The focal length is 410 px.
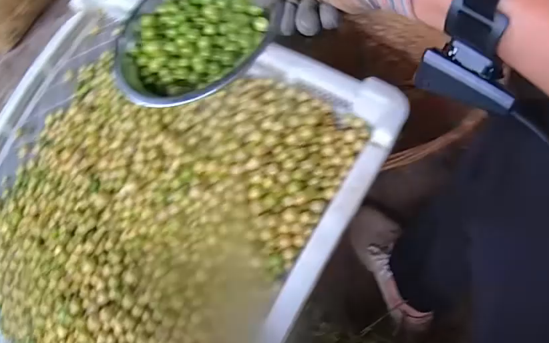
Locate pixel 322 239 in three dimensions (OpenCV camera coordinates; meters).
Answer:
(0.049, 0.068, 0.410)

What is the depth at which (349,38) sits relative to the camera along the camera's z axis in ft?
2.893

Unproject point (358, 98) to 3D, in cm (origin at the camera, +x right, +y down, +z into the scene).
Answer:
(9.2, -8.4, 45.9)

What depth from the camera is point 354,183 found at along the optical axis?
1.388 feet

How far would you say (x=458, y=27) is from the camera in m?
0.213

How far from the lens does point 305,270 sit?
1.318ft

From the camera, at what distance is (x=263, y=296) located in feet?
1.376

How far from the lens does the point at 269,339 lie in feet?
1.259

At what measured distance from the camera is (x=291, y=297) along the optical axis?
0.392 m

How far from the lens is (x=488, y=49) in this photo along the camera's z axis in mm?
207

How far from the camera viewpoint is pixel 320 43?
0.873 m
